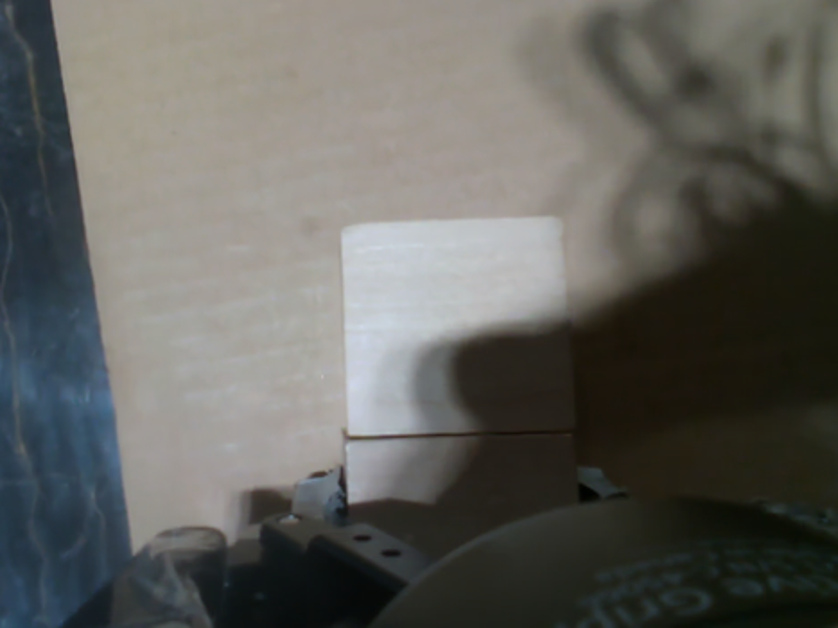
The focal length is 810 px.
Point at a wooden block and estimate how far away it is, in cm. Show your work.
Pixel: (438, 487)
Opposite edges: (349, 497), (577, 493)
Apparent span = sqrt((577 - 349)^2 + (497 - 493)^2) = 228 px
Real span: about 4.8 cm
Depth = focal length * real span / apparent span = 810 * 4.8 / 228 = 17.1 cm
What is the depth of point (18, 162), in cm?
24.8
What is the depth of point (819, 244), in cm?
22.6
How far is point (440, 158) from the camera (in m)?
0.233
